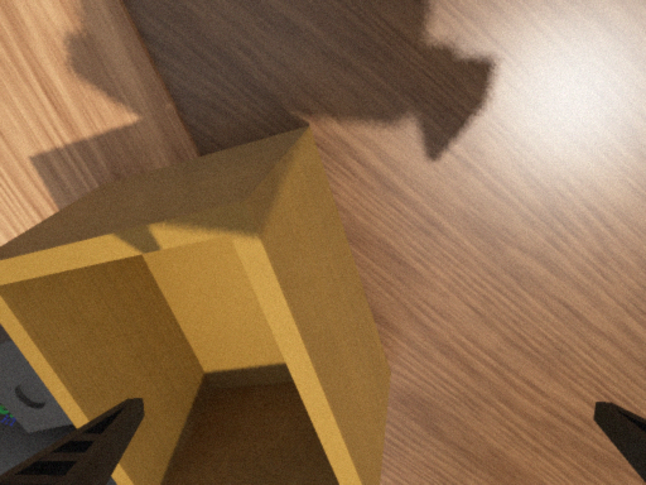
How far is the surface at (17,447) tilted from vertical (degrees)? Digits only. 32
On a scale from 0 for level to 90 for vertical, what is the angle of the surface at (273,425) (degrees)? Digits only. 90
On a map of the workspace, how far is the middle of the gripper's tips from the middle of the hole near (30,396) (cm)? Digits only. 21
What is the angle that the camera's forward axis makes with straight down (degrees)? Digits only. 30
